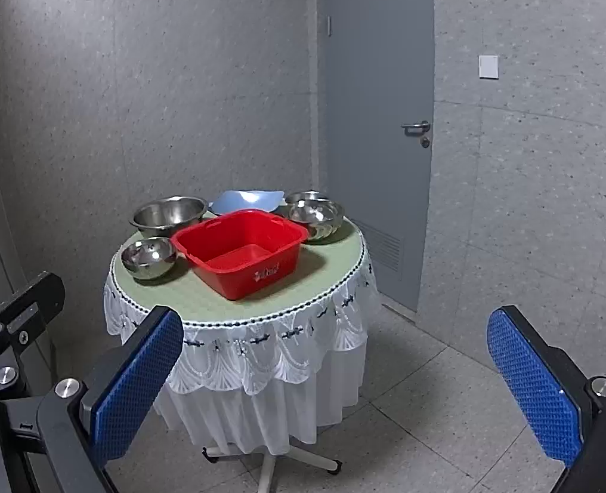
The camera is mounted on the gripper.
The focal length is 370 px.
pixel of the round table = 222,305
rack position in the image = no rack in this image
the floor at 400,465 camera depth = 1.22 m
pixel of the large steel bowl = 169,213
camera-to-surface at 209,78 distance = 1.83 m
